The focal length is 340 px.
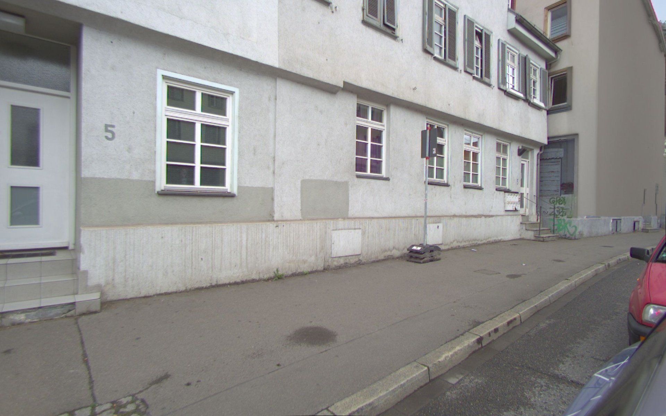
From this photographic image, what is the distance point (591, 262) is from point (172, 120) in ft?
30.2

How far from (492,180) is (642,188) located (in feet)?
34.4

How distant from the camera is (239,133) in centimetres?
565

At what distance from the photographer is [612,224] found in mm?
14292

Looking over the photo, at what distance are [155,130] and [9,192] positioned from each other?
2013 mm

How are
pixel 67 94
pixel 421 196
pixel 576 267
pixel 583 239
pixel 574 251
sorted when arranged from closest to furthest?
pixel 67 94
pixel 576 267
pixel 421 196
pixel 574 251
pixel 583 239

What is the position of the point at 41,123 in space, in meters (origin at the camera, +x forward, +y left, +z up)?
(4.73, 3.94, 1.06)

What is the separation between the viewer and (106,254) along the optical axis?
14.2 ft

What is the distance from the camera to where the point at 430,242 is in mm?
7998

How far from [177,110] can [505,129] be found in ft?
33.6

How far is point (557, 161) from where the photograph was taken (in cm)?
1394

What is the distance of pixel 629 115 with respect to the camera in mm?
15477

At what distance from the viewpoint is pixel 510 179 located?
12295 mm

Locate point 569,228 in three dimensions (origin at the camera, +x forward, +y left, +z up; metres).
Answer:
(13.49, -9.44, -0.93)

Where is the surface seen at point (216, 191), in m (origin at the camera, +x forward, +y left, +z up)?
(5.46, 1.78, 0.19)

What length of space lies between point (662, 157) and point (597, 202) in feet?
20.8

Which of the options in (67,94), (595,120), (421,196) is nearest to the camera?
(67,94)

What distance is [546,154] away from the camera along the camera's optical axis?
14.2m

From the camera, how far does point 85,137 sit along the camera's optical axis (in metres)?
4.35

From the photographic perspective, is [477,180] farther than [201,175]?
Yes

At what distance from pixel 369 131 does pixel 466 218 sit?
14.3ft

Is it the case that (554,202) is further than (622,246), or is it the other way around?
(554,202)

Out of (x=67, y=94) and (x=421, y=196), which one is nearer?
(x=67, y=94)
